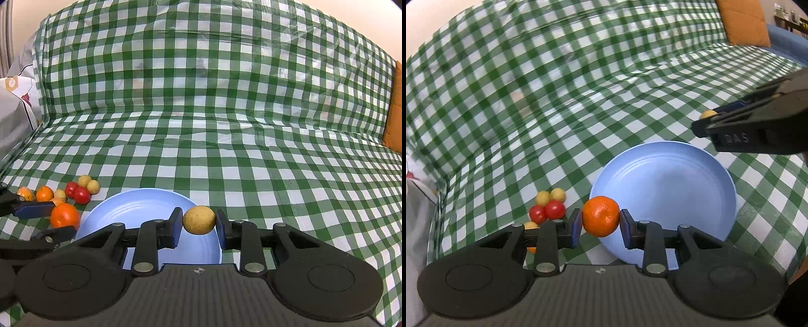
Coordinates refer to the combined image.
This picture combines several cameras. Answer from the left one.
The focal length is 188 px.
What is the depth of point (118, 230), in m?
0.083
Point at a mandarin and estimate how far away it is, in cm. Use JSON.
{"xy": [64, 215], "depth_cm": 16.0}
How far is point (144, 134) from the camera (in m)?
0.460
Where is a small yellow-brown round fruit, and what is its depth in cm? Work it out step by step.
Position in the image: (198, 219)
Edge pixels: (199, 205), (199, 234)
Span in the image = 234 − 205 = 29 px
Real span ≈ 2.2 cm
Distance = focal length × real span / span in the image = 188 × 2.2 / 29 = 14.3 cm
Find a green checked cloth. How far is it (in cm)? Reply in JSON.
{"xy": [251, 164], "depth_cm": 39.0}
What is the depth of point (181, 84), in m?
0.509
